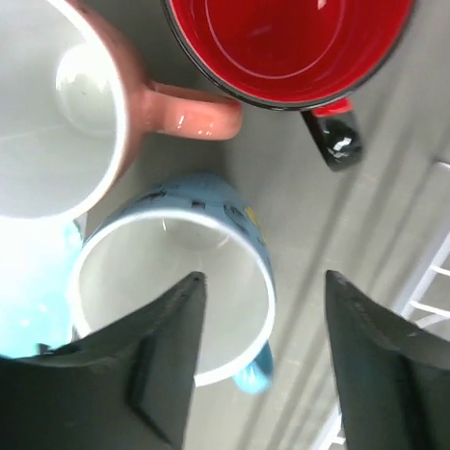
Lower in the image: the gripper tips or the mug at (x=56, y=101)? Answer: the gripper tips
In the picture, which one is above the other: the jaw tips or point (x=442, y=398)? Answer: the jaw tips
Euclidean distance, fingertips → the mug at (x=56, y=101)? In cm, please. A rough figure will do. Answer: 16
